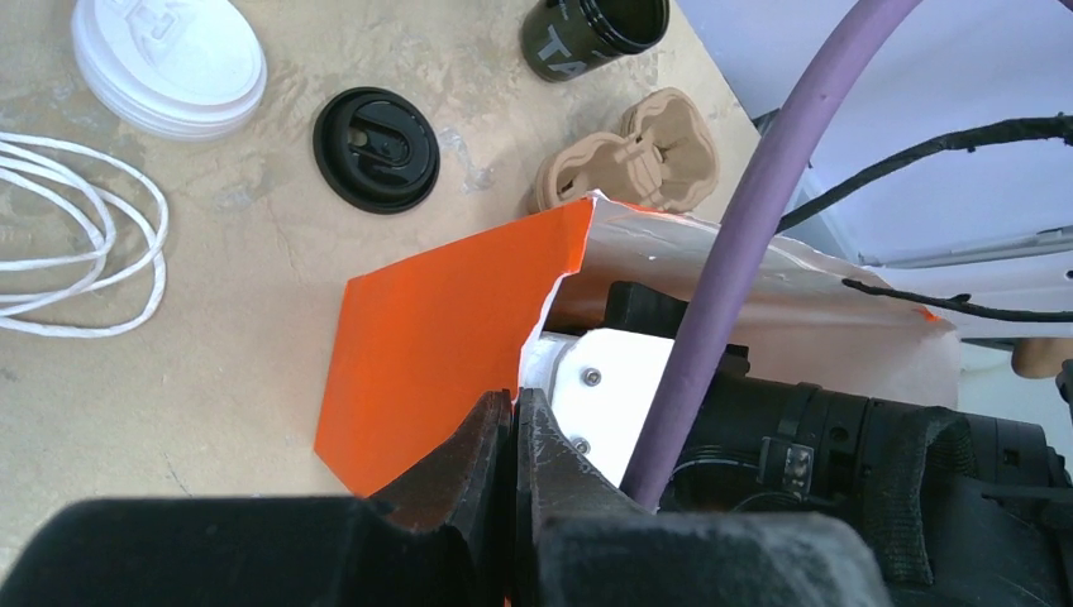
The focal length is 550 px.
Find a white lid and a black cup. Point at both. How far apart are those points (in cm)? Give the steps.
White lid: pixel (168, 57), depth ≈ 28.9 cm
Black cup: pixel (578, 32), depth ≈ 40.5 cm
Offset across the image ≈ 23.9 cm
Depth offset = 40.5 - 28.9 = 11.6 cm
Distance = √(offset across the image² + depth offset²) = √(23.9² + 11.6²) = 26.6 cm
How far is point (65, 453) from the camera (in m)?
0.277
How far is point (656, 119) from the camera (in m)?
0.493
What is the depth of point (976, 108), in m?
0.577
